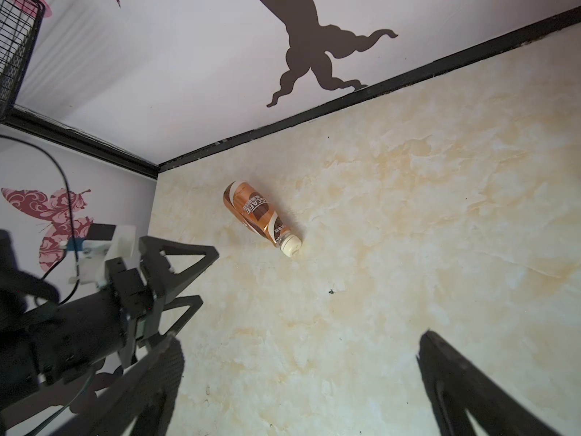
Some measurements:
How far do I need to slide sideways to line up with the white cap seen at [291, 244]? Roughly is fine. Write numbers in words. Left: nine millimetres.
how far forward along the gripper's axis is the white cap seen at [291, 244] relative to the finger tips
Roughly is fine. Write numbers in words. Two hundred fifty-nine millimetres.
